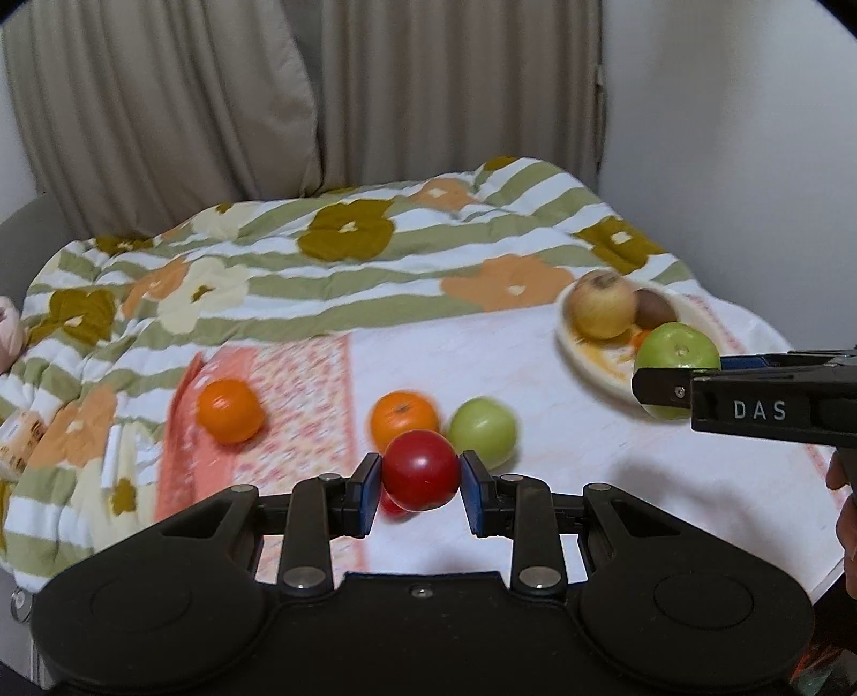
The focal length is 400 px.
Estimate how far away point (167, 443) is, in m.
0.294
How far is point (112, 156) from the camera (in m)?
0.955
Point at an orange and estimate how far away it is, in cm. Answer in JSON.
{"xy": [230, 411], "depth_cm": 31.4}
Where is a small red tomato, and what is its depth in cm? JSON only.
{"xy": [421, 469], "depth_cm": 13.8}
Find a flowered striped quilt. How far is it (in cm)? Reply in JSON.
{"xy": [117, 315], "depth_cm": 83.4}
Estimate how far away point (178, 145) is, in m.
1.001
